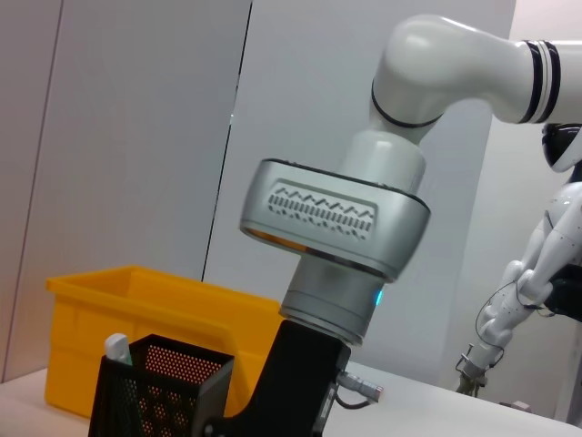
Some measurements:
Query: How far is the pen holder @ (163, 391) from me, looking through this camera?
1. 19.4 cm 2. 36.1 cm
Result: 2
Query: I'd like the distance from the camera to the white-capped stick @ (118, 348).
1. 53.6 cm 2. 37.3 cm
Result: 2
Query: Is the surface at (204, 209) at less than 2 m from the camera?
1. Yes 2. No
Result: 1
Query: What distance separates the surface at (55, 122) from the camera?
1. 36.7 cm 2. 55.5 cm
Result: 2
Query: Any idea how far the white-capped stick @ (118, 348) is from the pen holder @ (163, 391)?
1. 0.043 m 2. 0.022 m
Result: 1
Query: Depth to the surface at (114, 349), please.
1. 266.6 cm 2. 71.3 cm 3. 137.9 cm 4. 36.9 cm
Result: 4
